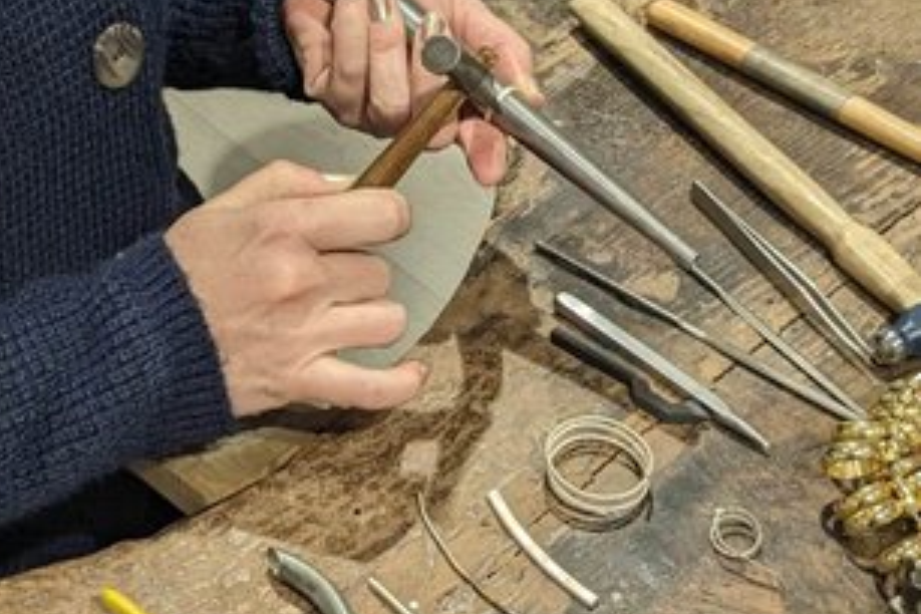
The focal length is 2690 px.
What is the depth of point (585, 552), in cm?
95.6
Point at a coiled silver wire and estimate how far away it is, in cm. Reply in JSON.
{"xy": [597, 443], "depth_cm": 99.1}
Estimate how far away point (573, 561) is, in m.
0.953
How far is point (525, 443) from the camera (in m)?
0.992
